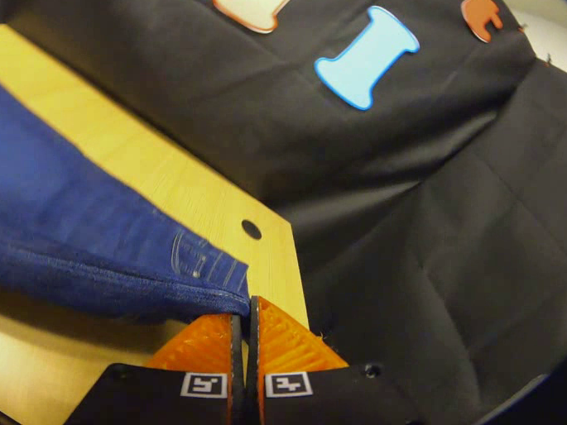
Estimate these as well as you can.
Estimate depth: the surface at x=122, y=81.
Estimated at 0.352 metres.

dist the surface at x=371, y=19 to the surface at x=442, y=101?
Around 0.260 metres, point to point.

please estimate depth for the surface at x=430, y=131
Somewhere near 0.519 metres.

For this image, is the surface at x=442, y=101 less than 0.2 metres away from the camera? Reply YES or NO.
NO

